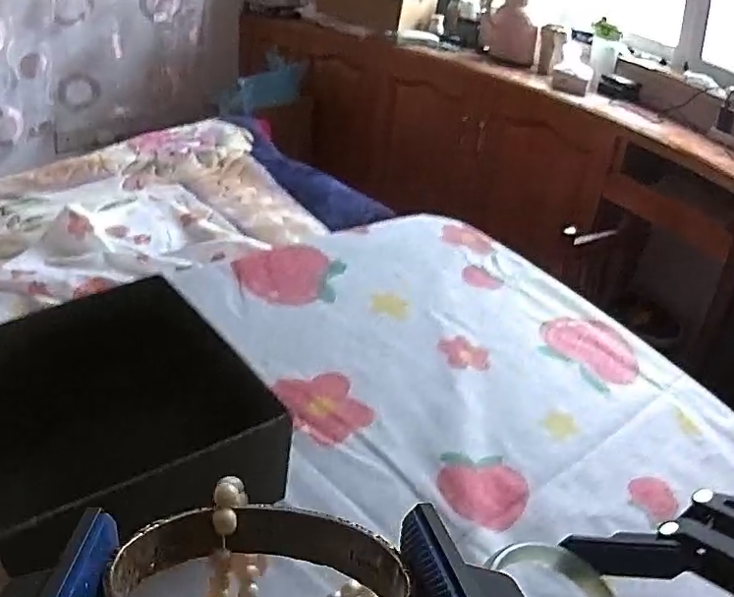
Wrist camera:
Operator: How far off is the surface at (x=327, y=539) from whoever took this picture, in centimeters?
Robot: 12.6 cm
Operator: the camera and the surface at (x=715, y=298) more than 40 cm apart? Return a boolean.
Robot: true
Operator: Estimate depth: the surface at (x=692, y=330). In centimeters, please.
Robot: 156.2 cm
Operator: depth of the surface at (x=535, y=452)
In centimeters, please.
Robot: 31.7 cm
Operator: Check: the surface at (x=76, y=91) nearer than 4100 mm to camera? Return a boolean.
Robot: true
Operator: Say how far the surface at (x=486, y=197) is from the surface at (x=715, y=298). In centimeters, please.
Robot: 87.6 cm
